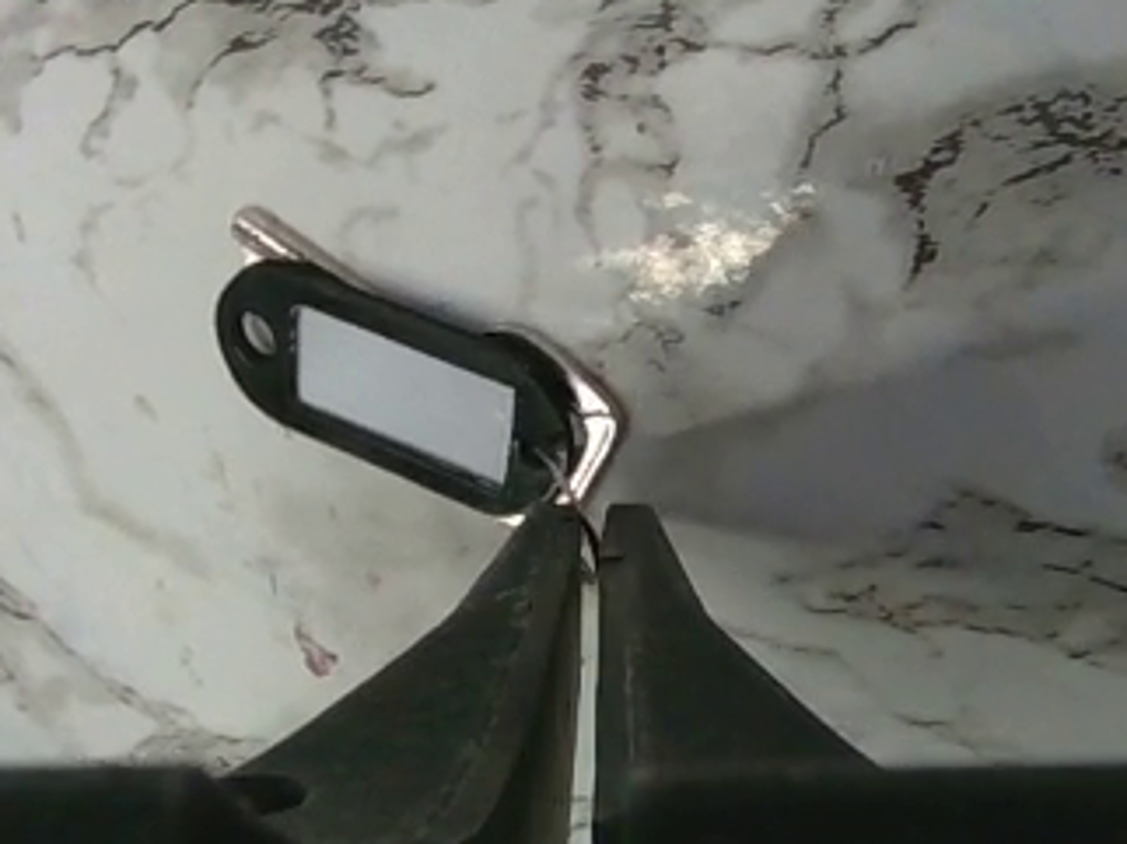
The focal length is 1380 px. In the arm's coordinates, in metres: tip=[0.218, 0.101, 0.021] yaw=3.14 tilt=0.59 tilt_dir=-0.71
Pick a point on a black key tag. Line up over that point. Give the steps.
Black key tag: pixel (491, 418)
Going straight down, the gripper lands at: (629, 491)
Error right in the picture ≈ -0.016 m
Error up in the picture ≈ 0.007 m
Picture right, in the arm's axes = (cos(yaw), sin(yaw)) = (cos(3.14), sin(3.14)) = (-1.000, 0.002)
Picture up, in the arm's axes = (-sin(yaw), cos(yaw)) = (-0.002, -1.000)
Move = error right · picture right + error up · picture up = -0.016 · (-1.000, 0.002) + 0.007 · (-0.002, -1.000) = (0.016, -0.007) m
Target = tip + move = (0.218, 0.101) + (0.016, -0.007) = (0.234, 0.094) m
Length of the move = √(0.016² + (-0.007)²) = 0.017 m
Lined up before the move (within 0.02 m)? 0.017 < 0.02, so yes
